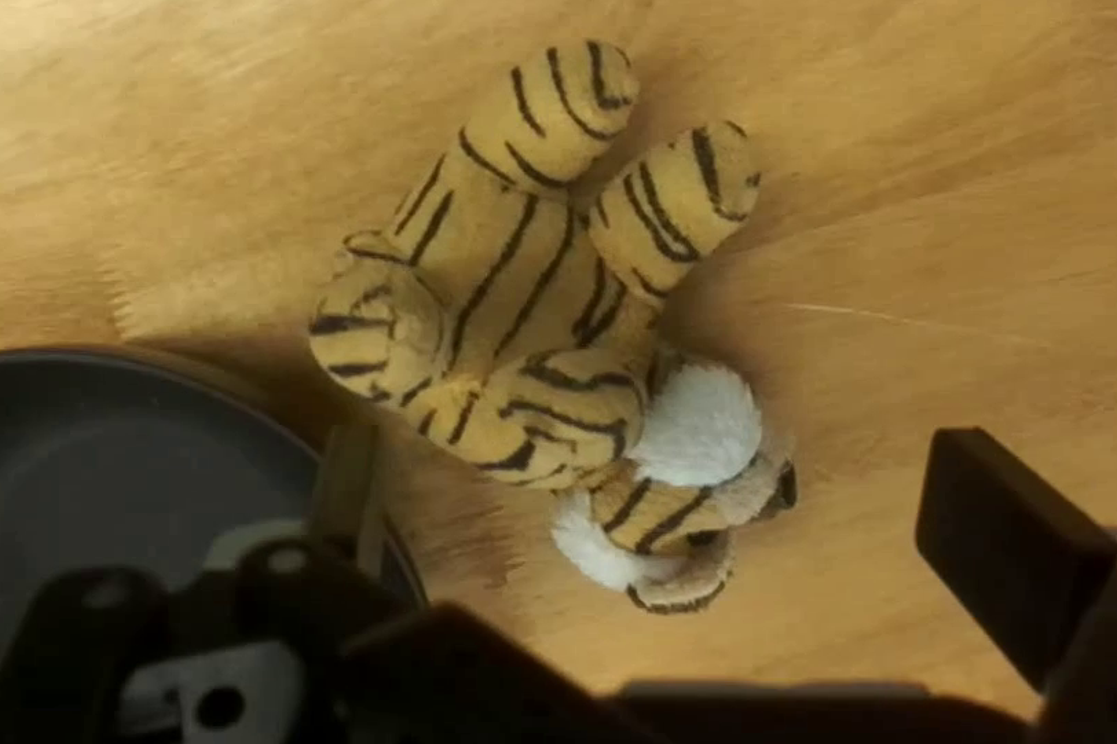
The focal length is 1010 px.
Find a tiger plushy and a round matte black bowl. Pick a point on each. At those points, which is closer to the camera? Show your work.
Tiger plushy: at (483, 325), depth ≈ 20.8 cm
Round matte black bowl: at (18, 466), depth ≈ 28.0 cm
Comparison: 20.8 < 28.0
Closer to the camera: tiger plushy
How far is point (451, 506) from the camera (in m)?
0.29
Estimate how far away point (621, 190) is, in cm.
22.6
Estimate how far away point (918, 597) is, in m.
0.30
